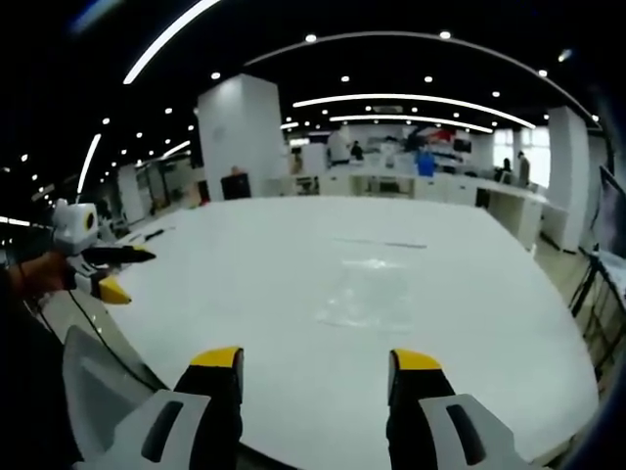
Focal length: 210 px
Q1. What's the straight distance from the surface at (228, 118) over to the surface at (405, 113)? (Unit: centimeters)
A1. 448.0 cm

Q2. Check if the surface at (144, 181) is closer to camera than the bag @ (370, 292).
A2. nope

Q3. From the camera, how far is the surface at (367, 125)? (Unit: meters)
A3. 4.632 m

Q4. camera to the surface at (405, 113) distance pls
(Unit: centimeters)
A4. 420.6 cm

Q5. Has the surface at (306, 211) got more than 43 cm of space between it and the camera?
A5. yep

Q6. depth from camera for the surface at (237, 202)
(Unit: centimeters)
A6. 139.7 cm

